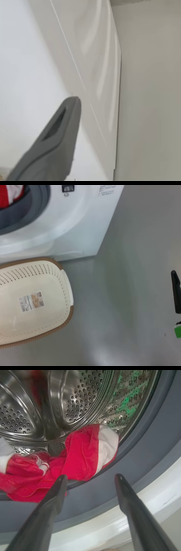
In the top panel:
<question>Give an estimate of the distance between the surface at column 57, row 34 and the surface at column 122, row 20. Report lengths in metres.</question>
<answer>0.737m.</answer>
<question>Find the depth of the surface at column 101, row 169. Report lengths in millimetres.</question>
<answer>448mm.</answer>
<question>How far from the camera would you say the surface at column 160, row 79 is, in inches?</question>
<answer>28.0in.</answer>
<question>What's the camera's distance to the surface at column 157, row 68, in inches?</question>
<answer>29.3in.</answer>
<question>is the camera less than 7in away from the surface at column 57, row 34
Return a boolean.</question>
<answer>False</answer>
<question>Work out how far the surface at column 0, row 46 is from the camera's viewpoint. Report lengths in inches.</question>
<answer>11.2in.</answer>
